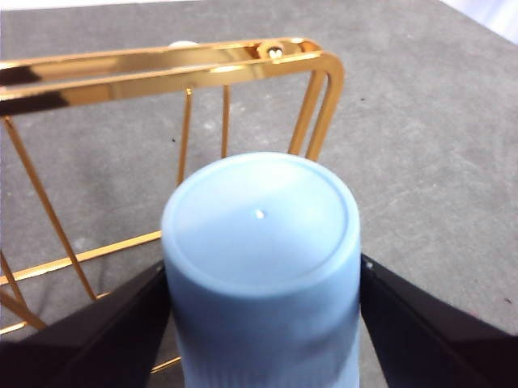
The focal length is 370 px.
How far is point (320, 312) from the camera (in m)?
0.092
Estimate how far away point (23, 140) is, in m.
0.313
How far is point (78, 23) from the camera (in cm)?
45.3
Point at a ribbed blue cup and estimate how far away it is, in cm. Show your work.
Location: (261, 225)
Endpoints: (166, 270), (358, 270)
Size in pixels = 358 - 166 = 192 px
Actual size: about 5.2 cm
Distance from the camera = focal length * actual size / size in pixels = 370 * 5.2 / 192 = 10.0 cm
